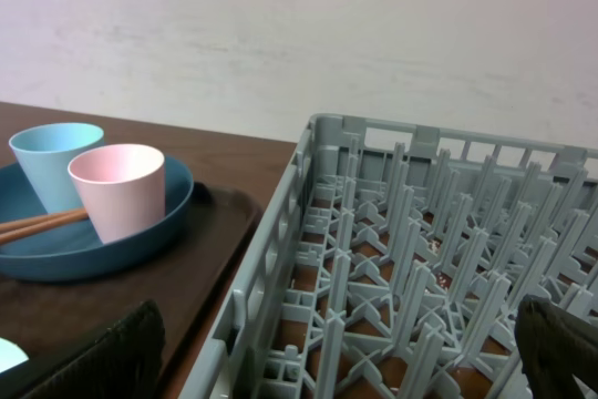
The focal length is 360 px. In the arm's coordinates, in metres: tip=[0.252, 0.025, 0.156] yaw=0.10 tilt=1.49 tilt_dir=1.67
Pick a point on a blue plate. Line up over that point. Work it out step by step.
Blue plate: at (60, 255)
Going straight down, the gripper lands: below the picture
Gap right in the picture ≈ -0.198 m
Gap up in the picture ≈ 0.143 m
Picture right, in the arm's axes = (cos(yaw), sin(yaw)) = (cos(0.10), sin(0.10)) = (0.995, 0.100)
Picture up, in the arm's axes = (-sin(yaw), cos(yaw)) = (-0.100, 0.995)
Move = gap right × picture right + gap up × picture up = -0.198 × (0.995, 0.100) + 0.143 × (-0.100, 0.995) = (-0.211, 0.122) m
New position = tip + move = (0.252, 0.025) + (-0.211, 0.122) = (0.041, 0.147) m
Length of the move = √((-0.211)² + 0.122²) = 0.244 m
Lined up before the move (within 0.02 m)? 0.244 ≥ 0.02, so no
